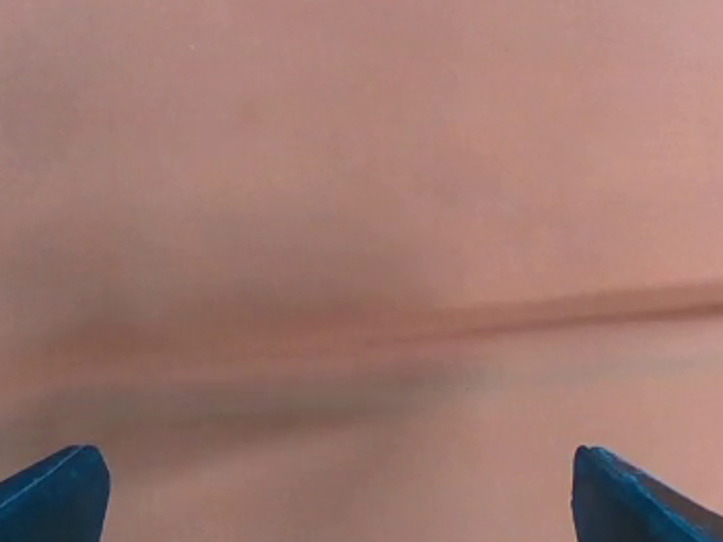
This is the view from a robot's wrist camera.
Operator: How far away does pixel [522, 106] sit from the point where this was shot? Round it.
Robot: 18 cm
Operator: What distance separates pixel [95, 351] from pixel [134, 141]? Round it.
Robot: 4 cm
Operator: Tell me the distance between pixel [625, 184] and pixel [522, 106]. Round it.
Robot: 3 cm
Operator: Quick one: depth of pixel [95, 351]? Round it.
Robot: 17 cm
